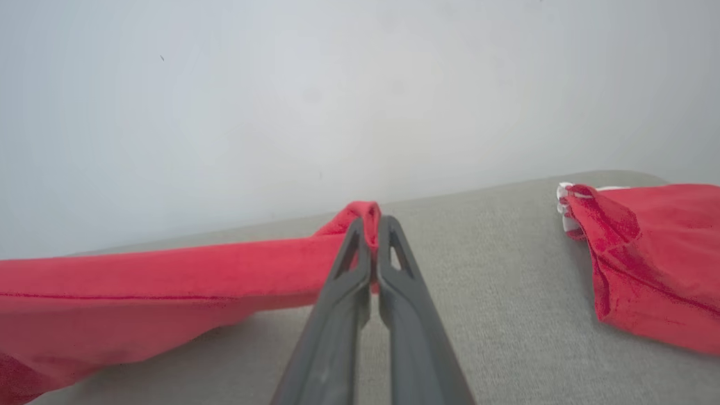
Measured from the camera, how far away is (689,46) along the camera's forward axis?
1.433ft

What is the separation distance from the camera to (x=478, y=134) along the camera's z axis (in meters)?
0.542

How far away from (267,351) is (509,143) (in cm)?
46.5

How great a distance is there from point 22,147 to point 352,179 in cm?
64.5

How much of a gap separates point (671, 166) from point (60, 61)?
1024 mm

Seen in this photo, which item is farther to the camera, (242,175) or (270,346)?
(242,175)

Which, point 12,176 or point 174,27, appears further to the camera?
point 12,176

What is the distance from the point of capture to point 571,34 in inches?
18.07

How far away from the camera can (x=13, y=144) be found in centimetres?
68.7

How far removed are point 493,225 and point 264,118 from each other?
0.412 metres

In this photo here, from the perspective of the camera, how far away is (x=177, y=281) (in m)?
0.141

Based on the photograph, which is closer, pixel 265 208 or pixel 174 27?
pixel 174 27

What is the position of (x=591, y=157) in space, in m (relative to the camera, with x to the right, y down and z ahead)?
(0.375, -0.074, 0.528)

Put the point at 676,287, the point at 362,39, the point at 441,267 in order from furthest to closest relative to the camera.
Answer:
the point at 362,39
the point at 441,267
the point at 676,287

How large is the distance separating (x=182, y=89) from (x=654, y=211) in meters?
0.646

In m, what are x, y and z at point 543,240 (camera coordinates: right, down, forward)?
(0.174, 0.036, 0.311)

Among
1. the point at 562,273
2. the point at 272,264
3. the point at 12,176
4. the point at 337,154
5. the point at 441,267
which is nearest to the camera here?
the point at 272,264

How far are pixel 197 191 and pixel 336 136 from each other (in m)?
0.297

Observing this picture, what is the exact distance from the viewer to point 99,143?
65.6cm

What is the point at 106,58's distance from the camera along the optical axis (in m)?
0.582

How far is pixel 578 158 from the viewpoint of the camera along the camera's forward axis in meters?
0.532

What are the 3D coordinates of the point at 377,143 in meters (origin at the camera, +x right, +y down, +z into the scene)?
(0.029, -0.098, 0.575)

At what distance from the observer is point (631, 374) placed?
18.9 centimetres
